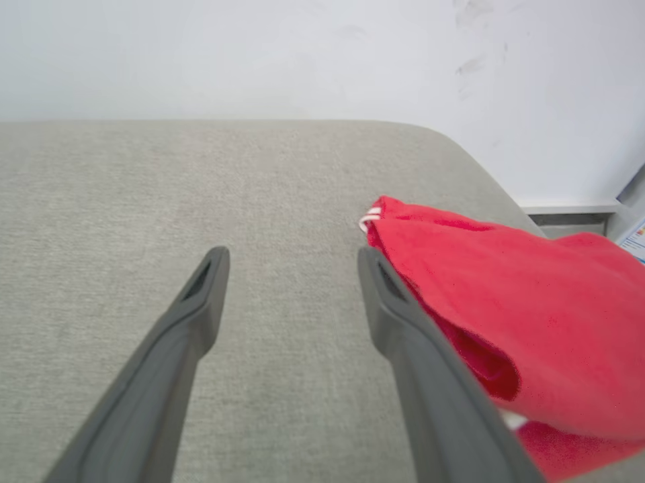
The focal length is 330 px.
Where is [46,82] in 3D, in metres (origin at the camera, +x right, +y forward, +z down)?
(-0.428, 0.458, -0.248)

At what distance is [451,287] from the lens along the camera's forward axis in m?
0.178

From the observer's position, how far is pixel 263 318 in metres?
0.188

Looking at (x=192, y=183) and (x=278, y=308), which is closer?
(x=278, y=308)

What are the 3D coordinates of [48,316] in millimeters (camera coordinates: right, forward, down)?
(-153, 166, 42)

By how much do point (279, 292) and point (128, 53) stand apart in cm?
48.0

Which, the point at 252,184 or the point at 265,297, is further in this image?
the point at 252,184

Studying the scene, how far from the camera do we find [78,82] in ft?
1.533

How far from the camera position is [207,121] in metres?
0.374

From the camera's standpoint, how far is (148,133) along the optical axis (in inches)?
13.17

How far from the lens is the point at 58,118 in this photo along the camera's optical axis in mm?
495

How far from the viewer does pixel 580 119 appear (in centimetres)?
65.2

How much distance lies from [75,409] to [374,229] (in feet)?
0.635

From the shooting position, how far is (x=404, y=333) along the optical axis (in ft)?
0.266

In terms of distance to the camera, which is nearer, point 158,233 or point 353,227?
point 158,233

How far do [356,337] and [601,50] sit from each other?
688 mm

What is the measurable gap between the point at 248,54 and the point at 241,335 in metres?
0.459

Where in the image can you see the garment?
[531,321]
